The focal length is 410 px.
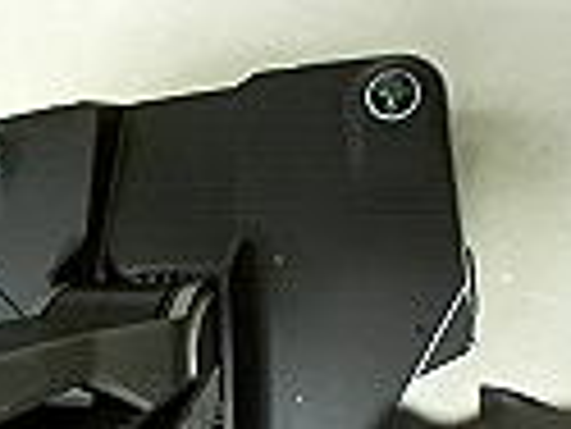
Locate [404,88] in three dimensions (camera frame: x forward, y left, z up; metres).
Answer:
(0.421, -0.121, 0.128)

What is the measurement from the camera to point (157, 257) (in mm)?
486

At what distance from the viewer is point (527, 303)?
624 millimetres

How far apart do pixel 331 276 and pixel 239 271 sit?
0.301 ft

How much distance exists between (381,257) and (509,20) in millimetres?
523

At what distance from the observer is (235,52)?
78.8 centimetres

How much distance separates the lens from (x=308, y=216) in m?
0.422

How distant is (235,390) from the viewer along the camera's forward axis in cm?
39.6

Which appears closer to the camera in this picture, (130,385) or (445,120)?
(130,385)

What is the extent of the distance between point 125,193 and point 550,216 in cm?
61.5

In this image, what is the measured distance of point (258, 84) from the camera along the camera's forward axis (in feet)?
1.530

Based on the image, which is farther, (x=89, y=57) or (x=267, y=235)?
(x=89, y=57)

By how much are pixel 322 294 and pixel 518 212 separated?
1.338 ft

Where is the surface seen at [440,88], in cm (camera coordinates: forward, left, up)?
(41.8, -15.7, 12.7)

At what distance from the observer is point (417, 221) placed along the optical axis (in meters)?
0.402

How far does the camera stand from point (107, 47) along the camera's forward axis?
0.854 meters

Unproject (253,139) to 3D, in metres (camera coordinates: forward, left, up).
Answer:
(0.453, 0.035, 0.083)

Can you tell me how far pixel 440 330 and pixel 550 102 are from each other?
0.472 metres

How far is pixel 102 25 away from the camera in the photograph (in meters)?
0.862

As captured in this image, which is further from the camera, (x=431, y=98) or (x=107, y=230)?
(x=107, y=230)

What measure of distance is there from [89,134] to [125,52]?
0.406 m

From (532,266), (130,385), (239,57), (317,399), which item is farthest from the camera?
(239,57)

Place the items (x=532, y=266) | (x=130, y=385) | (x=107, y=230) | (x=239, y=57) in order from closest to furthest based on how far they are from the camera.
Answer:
(x=130, y=385)
(x=107, y=230)
(x=532, y=266)
(x=239, y=57)
